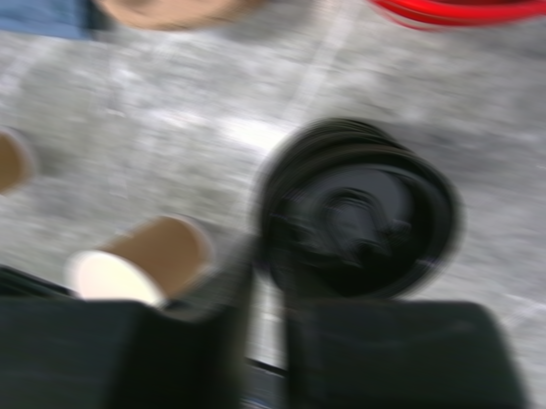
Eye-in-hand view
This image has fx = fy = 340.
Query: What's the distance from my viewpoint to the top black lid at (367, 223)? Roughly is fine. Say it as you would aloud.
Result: sixteen centimetres
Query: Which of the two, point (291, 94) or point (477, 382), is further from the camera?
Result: point (291, 94)
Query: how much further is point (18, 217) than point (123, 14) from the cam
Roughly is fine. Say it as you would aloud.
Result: twenty-three centimetres
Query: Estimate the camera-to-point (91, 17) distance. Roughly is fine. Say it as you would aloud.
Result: twenty-five centimetres
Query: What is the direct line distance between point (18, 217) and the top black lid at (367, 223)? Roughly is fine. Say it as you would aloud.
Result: forty-four centimetres
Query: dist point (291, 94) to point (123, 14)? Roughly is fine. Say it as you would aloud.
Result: eleven centimetres
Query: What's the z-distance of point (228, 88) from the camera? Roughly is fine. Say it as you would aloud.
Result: twenty-five centimetres
